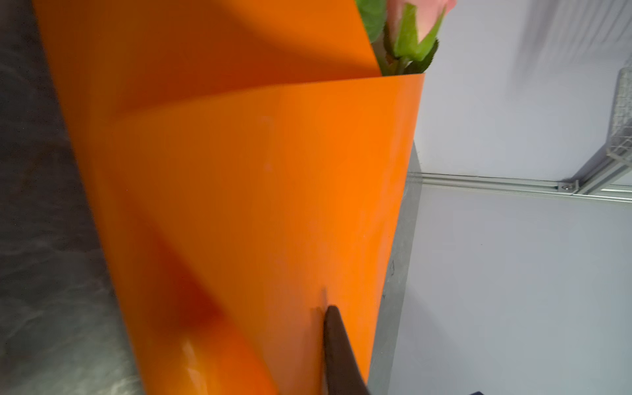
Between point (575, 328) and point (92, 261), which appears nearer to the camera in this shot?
point (92, 261)

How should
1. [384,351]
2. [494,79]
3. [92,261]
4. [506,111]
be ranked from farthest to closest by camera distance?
[384,351] → [506,111] → [494,79] → [92,261]

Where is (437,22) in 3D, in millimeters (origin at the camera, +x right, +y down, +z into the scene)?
(79, -107, 148)

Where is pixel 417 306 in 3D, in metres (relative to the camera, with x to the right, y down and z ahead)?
(0.307, 0.328, 0.694)

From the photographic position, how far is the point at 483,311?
633 mm

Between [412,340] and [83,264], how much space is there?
2.657 ft

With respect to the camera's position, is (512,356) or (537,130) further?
(512,356)

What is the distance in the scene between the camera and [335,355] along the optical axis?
0.067 m

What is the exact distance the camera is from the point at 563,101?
1.282 feet

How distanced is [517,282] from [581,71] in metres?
0.515

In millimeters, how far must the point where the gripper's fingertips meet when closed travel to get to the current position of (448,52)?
423

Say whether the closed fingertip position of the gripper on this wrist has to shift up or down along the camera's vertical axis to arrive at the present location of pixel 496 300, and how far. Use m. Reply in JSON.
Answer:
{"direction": "down", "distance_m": 0.230}

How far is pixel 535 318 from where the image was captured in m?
0.584

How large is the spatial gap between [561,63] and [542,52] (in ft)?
0.129

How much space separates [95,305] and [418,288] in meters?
0.773

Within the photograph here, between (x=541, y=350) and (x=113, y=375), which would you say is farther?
(x=541, y=350)

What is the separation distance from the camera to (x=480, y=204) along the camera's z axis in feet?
2.284

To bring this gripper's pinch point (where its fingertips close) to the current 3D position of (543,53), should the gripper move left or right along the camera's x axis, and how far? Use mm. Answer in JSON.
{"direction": "right", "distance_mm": 331}

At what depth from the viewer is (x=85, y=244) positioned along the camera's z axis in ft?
0.264

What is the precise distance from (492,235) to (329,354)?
0.791 m

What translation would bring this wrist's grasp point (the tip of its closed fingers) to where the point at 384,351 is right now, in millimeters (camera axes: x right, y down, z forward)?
(153, 295, 429)

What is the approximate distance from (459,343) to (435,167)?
1.609ft

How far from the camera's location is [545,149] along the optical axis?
511 mm

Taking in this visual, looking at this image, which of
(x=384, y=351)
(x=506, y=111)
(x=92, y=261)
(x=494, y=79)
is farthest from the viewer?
(x=384, y=351)

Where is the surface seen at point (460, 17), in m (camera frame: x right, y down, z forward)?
(0.194, -0.227, 0.305)

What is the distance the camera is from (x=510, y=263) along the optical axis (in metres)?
0.633

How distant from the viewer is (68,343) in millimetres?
80
